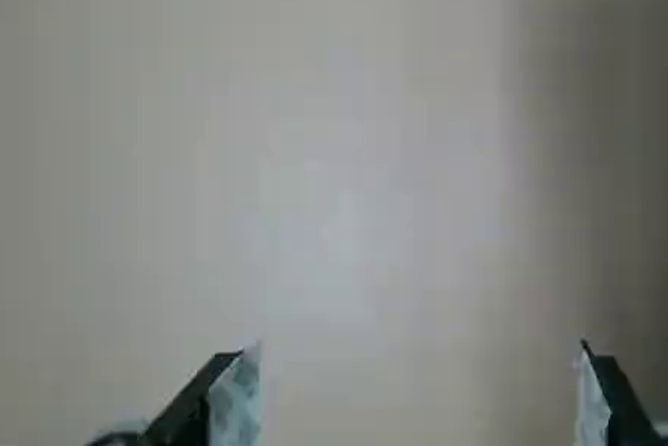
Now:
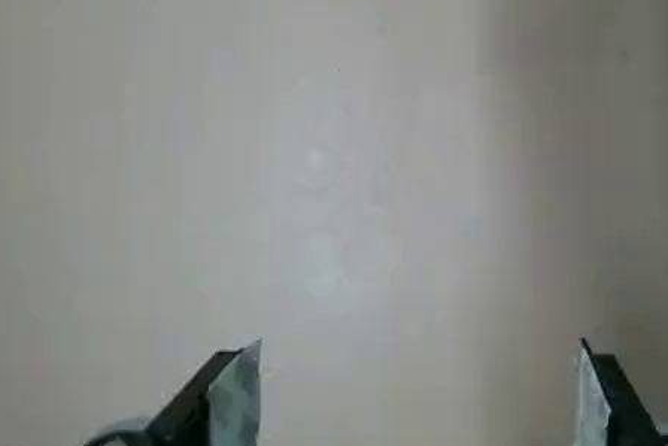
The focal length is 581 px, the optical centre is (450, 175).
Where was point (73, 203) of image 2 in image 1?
[132, 159]
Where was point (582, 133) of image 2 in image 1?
[584, 114]
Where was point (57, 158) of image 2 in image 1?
[121, 118]
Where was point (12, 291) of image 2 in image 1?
[70, 237]
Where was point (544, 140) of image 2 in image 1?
[551, 119]
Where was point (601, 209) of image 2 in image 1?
[599, 182]
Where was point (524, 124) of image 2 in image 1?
[534, 104]
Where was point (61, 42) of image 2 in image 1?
[134, 16]
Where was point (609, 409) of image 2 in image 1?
on the gripper
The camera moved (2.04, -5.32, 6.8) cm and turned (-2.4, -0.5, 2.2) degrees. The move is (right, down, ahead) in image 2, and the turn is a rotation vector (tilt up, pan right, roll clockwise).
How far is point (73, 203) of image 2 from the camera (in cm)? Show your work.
Match in image 1: (132, 159)
Lens distortion: small
With the camera's turn undone = (132, 159) rotated by (2.4, 0.5, -2.2) degrees = (137, 147)
Shift in x = 137 - 73 = 64 px
Pixels from centre = 137 - 450 = -313 px
Depth = (focal length * move right - pixels from centre * move ahead) / shift = (581 * 2.04 - (-313) * 6.8) / 64 = (1185.24 - (-2128.4)) / 64 = 3313.64 / 64 = 51.8 cm
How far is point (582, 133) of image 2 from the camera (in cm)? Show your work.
Match in image 1: (584, 114)
Lens distortion: small
With the camera's turn undone = (584, 114) rotated by (2.4, 0.5, -2.2) degrees = (587, 84)
Shift in y = 84 - 133 = -49 px
Pixels from centre = 84 - 175 = -91 px
Depth = (focal length * move down - pixels from centre * move ahead) / shift = (581 * (-5.32) - (-91) * 6.8) / (-49) = (-3090.92 - (-618.8)) / (-49) = -2472.12 / (-49) = 50.5 cm
